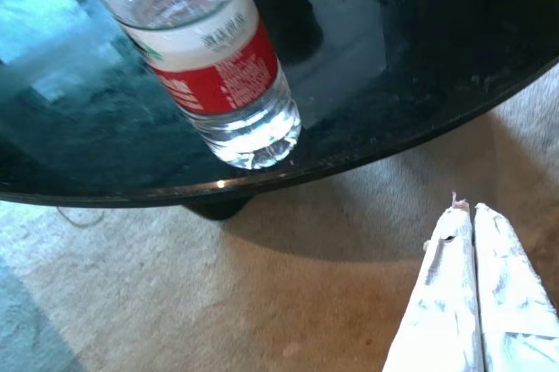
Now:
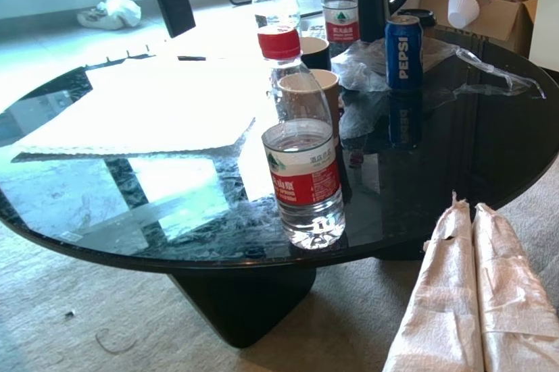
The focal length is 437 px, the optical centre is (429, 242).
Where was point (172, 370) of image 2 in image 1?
[150, 246]
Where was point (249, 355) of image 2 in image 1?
[232, 227]
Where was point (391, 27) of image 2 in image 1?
out of view
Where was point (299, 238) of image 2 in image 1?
[229, 157]
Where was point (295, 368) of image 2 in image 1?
[285, 243]
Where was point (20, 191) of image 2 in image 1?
out of view
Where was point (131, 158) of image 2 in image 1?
out of view
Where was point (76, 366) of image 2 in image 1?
[45, 242]
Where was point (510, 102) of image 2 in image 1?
out of view
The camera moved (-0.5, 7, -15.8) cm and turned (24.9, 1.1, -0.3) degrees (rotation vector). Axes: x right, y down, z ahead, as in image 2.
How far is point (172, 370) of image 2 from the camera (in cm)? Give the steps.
Match in image 1: (150, 246)
Lens distortion: small
Corrected for the turn = (150, 246) rotated by (-24.9, -1.1, 0.3) degrees = (107, 449)
Shift in y = 449 - 370 = 79 px
Pixels from centre = 449 - 242 = 207 px
Depth = (focal length × move down - pixels from centre × move ahead) / shift = (437 × 7 - 207 × (-15.8)) / 79 = (3059 - (-3270.6)) / 79 = 6329.6 / 79 = 80.1 cm
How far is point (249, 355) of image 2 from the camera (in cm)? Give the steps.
Match in image 1: (232, 227)
Lens distortion: small
Corrected for the turn = (232, 227) rotated by (-24.9, -1.1, 0.3) degrees = (204, 427)
Shift in y = 427 - 355 = 72 px
Pixels from centre = 427 - 242 = 185 px
Depth = (focal length × move down - pixels from centre × move ahead) / shift = (437 × 7 - 185 × (-15.8)) / 72 = (3059 - (-2923)) / 72 = 5982 / 72 = 83.1 cm
